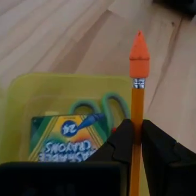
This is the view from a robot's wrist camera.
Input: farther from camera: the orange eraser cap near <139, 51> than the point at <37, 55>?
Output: no
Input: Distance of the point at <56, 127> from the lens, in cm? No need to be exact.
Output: 17 cm
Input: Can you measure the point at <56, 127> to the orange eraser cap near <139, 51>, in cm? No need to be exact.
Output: 11 cm
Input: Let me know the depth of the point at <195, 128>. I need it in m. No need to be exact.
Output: 0.25 m
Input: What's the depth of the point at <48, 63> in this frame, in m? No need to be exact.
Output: 0.27 m
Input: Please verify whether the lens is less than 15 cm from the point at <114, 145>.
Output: yes
